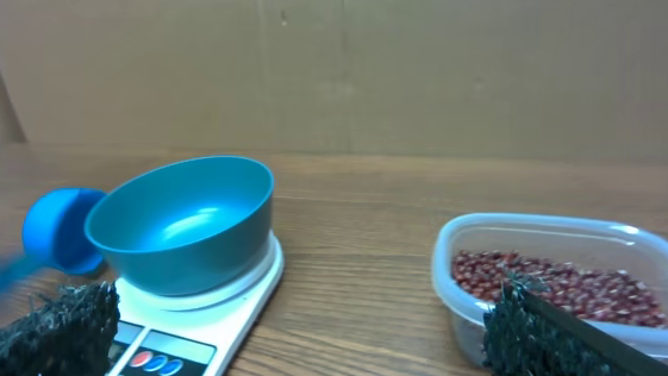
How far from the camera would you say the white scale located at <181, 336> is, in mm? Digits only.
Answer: 306
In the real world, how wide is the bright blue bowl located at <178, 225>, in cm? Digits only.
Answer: 13.4
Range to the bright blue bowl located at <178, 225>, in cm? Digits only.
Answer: 41.7
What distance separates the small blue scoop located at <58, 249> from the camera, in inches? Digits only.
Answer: 15.3
